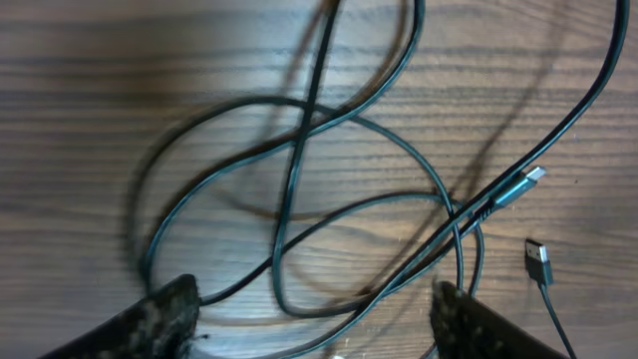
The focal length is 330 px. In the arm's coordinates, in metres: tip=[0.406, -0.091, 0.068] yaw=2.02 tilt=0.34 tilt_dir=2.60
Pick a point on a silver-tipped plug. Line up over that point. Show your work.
Silver-tipped plug: at (525, 184)
Where the gripper would land: (275, 206)
Offset right in the image ~ 0.130 m
Offset up in the image ~ 0.011 m
Image right, in the arm's axes = (cos(yaw), sin(yaw)) = (cos(2.02), sin(2.02)) = (-0.434, 0.901)
Image up, in the arm's axes = (-sin(yaw), cos(yaw)) = (-0.901, -0.434)
Move = offset right * image right + offset up * image up = 0.130 * (-0.434, 0.901) + 0.011 * (-0.901, -0.434) = (-0.066, 0.112) m
Target = tip + move = (0.406, -0.091) + (-0.066, 0.112) = (0.340, 0.021) m
Length of the move = sqrt((-0.066)**2 + 0.112**2) = 0.130 m
Lined up before the move (within 0.02 m)? 0.130 >= 0.02, so no
